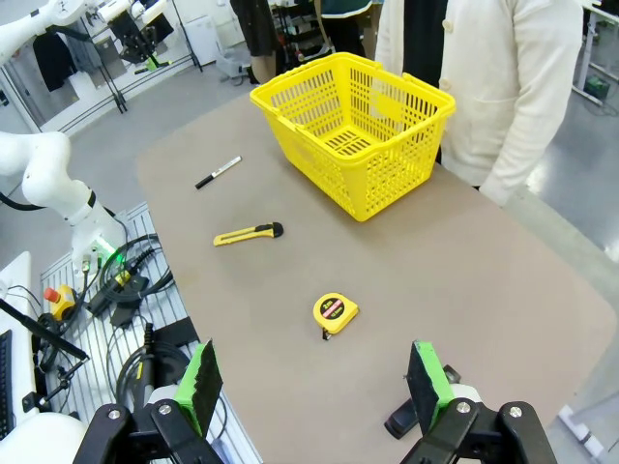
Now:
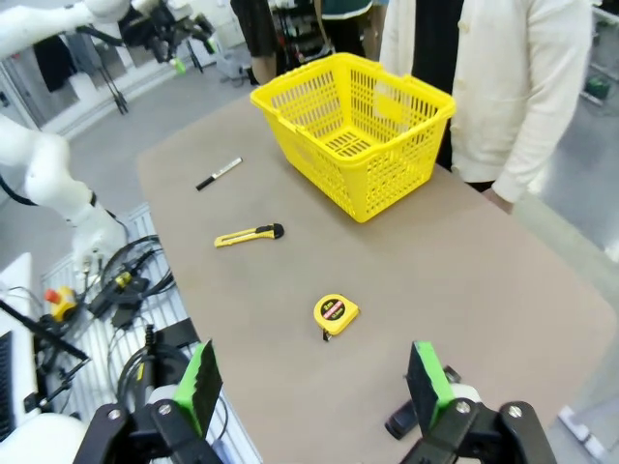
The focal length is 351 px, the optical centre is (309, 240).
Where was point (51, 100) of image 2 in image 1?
[51, 99]
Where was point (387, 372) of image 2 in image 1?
[386, 371]
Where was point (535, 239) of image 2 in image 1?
[535, 238]
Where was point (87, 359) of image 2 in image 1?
[86, 358]
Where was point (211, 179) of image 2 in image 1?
[210, 177]
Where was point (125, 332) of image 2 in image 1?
[124, 330]
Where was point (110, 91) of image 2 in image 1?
[110, 90]
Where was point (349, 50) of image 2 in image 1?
[349, 49]
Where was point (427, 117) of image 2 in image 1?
[426, 116]
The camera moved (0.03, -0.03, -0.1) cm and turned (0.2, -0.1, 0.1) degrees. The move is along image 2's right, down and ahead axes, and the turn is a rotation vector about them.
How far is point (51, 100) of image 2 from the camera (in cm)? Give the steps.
Same point in image 1: (51, 99)
Lens distortion: too large to triangulate
Estimated depth: about 316.1 cm
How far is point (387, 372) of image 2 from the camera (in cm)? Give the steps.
Same point in image 1: (386, 371)
Lens distortion: too large to triangulate
Estimated depth: about 47.9 cm
